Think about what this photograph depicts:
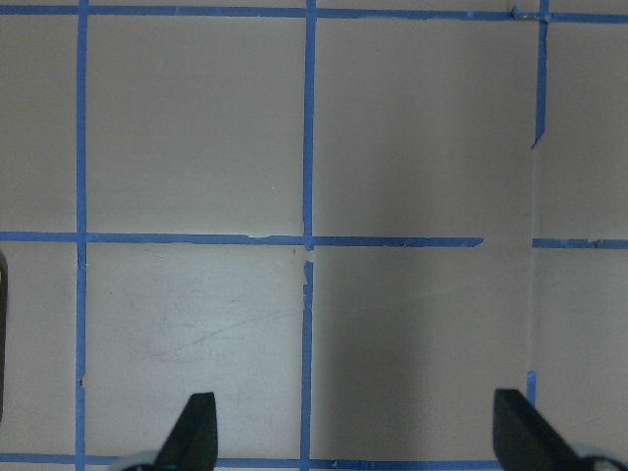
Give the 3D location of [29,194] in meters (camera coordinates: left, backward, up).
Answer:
(0.304, -0.481, 0.045)

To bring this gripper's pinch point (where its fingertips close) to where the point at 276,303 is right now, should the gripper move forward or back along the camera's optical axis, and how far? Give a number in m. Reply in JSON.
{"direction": "forward", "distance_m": 0.323}

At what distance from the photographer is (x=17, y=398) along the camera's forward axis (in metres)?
0.486

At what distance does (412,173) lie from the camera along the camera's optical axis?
1.576 ft

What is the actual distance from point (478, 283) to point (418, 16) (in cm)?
28.8

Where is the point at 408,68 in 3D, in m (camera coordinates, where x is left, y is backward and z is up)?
(-0.096, -0.478, 0.178)

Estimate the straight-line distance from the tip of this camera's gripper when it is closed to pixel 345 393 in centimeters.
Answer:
34.4

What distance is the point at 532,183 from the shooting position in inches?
18.90

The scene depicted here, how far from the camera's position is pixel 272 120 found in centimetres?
47.9

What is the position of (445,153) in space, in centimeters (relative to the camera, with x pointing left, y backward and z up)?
(-13.6, -48.0, 8.8)

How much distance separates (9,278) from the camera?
48.3 centimetres

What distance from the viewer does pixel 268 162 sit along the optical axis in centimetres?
48.0

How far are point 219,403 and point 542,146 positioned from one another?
1.436 feet

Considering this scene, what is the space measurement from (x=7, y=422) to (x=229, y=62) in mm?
452

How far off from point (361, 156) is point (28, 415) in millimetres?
451

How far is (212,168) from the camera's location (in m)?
0.480

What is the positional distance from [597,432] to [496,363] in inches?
5.25

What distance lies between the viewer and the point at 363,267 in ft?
1.583

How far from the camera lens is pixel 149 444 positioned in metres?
0.487

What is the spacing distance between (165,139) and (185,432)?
410 mm

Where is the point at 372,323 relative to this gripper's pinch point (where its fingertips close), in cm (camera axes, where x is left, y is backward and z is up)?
(-4.7, -32.3, -3.4)

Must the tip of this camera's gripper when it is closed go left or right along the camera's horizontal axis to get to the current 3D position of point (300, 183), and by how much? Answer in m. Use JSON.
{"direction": "left", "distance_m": 0.029}
